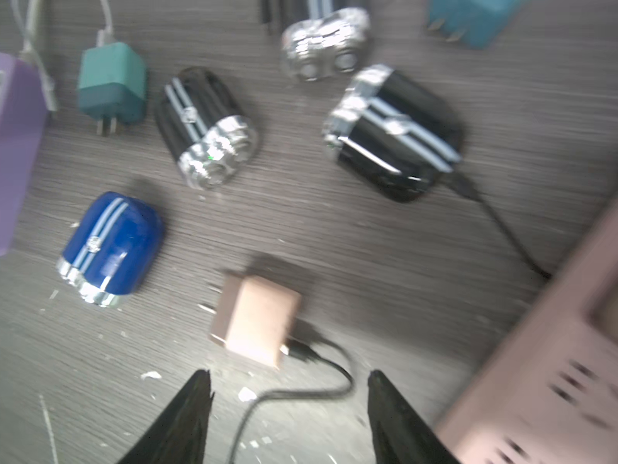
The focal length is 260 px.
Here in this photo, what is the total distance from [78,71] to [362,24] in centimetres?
25.4

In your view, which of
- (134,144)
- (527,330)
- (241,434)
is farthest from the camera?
(134,144)

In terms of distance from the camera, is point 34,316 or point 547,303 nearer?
point 547,303

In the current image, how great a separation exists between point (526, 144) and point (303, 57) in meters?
0.136

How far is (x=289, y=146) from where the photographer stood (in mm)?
180

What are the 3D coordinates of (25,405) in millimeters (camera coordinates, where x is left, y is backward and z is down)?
(237, -204, 135)

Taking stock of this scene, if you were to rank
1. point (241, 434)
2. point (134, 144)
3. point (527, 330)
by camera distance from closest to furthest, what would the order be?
point (527, 330) → point (241, 434) → point (134, 144)

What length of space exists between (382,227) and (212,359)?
141 mm

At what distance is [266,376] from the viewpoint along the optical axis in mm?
168

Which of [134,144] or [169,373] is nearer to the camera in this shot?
[169,373]

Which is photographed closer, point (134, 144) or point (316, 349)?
point (316, 349)

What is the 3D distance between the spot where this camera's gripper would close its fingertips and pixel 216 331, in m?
0.072

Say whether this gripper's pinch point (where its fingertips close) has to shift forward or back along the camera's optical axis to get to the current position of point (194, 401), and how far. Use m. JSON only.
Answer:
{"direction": "back", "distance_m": 0.018}

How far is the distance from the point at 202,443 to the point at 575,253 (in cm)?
19.3

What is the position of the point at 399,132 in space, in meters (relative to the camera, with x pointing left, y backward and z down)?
(-0.044, -0.130, -0.046)

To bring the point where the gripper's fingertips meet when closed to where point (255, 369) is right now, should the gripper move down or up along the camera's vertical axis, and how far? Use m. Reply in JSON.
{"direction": "down", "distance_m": 0.034}

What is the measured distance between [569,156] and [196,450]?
216 mm

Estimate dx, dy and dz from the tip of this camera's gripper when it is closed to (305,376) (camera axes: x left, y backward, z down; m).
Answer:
(-0.001, -0.069, 0.034)

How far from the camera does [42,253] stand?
0.215 metres

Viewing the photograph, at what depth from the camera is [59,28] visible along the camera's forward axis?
236 millimetres

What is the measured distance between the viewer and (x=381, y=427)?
0.081m

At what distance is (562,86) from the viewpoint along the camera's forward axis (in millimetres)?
153

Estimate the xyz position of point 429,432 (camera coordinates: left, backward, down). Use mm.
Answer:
(-30, -66, 47)

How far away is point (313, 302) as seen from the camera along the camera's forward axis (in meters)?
0.167

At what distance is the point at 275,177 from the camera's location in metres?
0.180

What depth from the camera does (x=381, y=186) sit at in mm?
139

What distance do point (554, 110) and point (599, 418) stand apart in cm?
14.2
